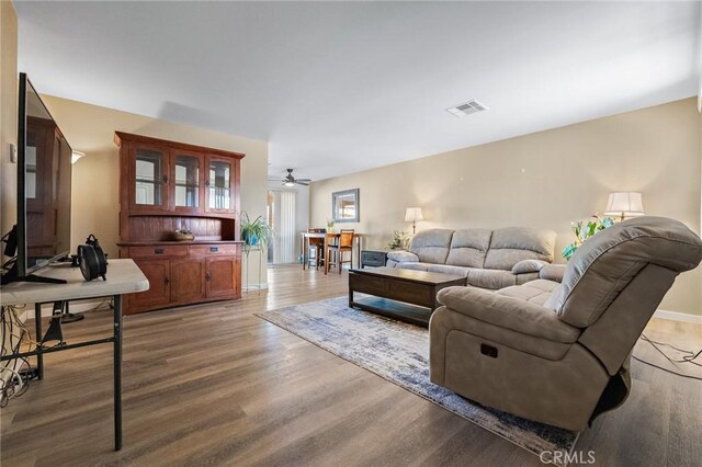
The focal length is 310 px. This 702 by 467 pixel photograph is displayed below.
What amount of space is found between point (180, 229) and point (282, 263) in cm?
425

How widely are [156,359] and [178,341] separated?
1.16ft

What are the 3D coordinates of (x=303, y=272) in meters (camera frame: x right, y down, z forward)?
(-1.05, 0.86, 6.71)

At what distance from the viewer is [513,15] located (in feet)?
6.61

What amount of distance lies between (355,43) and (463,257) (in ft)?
10.8

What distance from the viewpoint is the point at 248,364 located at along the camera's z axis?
2.18 metres

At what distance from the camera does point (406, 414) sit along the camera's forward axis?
5.24 ft

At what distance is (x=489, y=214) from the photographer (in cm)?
486

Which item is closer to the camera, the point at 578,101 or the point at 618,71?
the point at 618,71

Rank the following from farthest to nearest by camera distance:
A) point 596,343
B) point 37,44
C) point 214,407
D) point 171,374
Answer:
point 37,44
point 171,374
point 214,407
point 596,343

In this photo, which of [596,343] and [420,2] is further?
[420,2]

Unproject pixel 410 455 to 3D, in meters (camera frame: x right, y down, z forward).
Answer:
(0.26, 0.95, 1.31)

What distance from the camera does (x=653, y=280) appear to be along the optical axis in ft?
3.98

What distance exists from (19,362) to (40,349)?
49.5 inches

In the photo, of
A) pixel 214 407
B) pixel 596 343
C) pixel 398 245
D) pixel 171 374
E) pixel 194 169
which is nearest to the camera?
pixel 596 343

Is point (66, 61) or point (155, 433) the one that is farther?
point (66, 61)

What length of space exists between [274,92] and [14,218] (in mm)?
2287

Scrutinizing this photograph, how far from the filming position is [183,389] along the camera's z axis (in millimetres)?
1836

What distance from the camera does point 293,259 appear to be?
8508 millimetres

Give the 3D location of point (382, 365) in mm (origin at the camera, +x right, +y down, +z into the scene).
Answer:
(221, 934, 2158)

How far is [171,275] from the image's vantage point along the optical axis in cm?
360

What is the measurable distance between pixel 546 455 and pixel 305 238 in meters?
6.91

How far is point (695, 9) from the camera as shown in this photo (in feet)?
6.54
